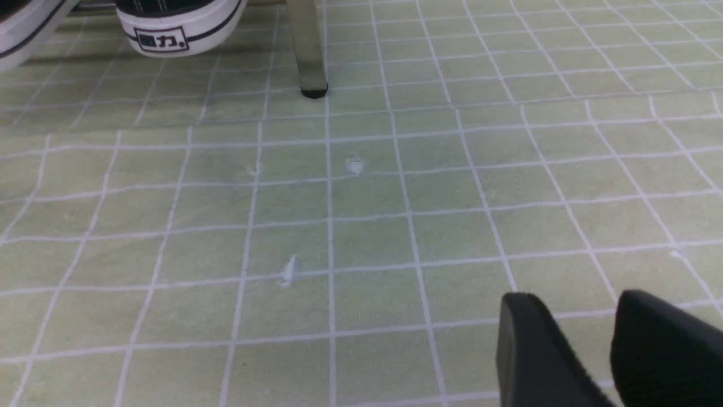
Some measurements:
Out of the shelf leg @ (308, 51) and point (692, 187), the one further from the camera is the shelf leg @ (308, 51).
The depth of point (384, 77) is 0.443 metres.
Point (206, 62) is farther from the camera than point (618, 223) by 0.165 metres.
